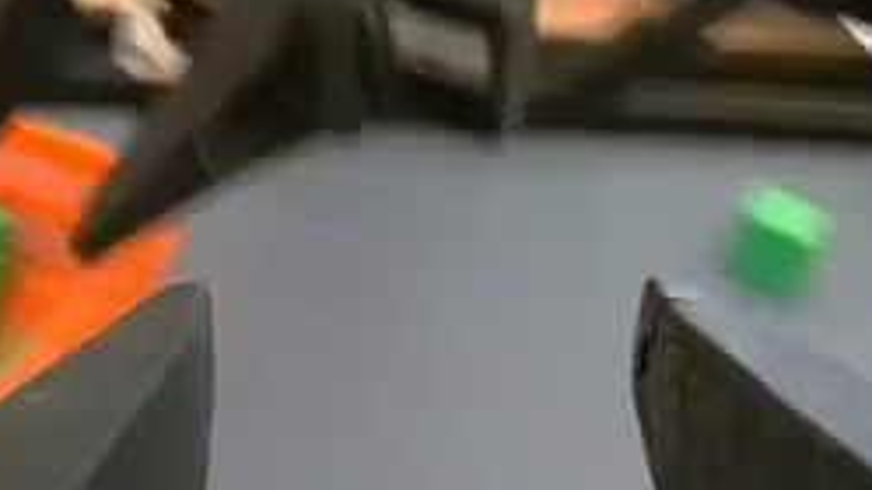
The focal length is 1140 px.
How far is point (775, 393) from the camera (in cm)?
7.9
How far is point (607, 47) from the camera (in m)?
0.546
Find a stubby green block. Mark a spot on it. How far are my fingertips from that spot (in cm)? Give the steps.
Where the fingertips would meet: pixel (419, 353), depth ≈ 11.0 cm
Stubby green block: pixel (782, 229), depth ≈ 45.8 cm
Ahead = object depth − fingertip depth = 45.8 − 11.0 = 34.8 cm
Right of the fingertips ≈ 17.9 cm
Down from the fingertips ≈ 1.1 cm
Total distance = √(ahead² + right² + down²) = √(34.8² + 17.9² + 1.1²) = 39.1 cm
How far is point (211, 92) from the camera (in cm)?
25.4
